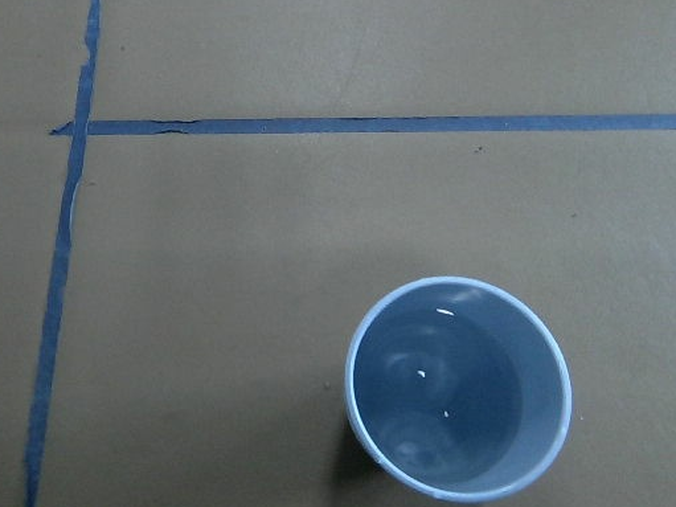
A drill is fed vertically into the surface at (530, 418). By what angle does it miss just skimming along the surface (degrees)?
around 6 degrees

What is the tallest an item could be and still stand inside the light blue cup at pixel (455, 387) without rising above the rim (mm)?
around 101 mm

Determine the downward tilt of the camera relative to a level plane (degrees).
around 72 degrees

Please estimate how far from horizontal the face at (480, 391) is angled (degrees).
around 81 degrees

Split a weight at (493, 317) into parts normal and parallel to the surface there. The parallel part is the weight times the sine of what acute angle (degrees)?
around 84 degrees

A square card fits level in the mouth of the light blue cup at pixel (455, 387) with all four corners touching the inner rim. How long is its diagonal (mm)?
around 73 mm

